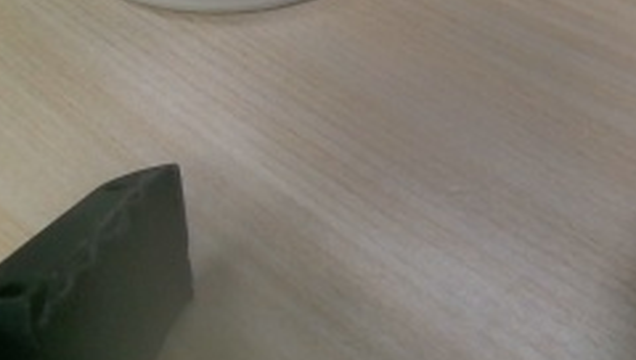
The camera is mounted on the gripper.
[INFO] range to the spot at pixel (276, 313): 0.10m
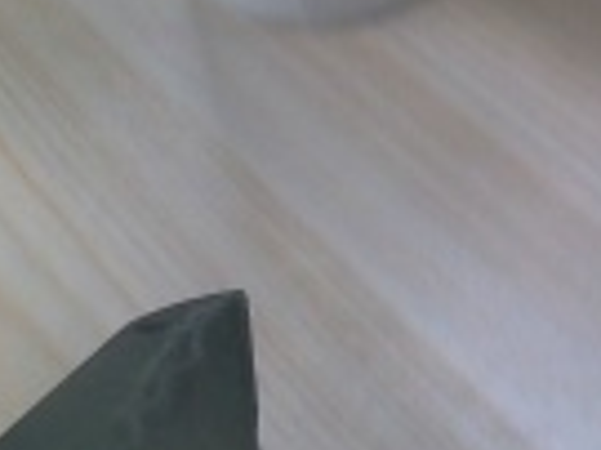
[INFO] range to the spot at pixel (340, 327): 0.13m
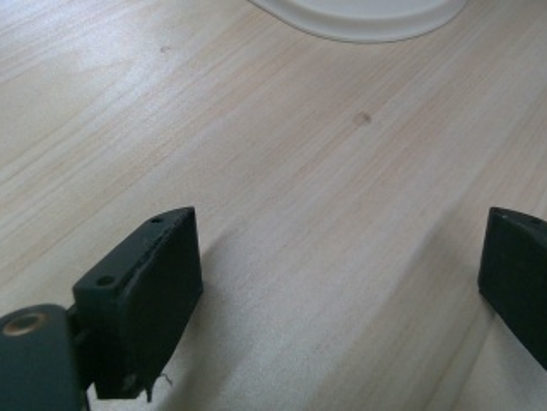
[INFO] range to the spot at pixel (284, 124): 0.13m
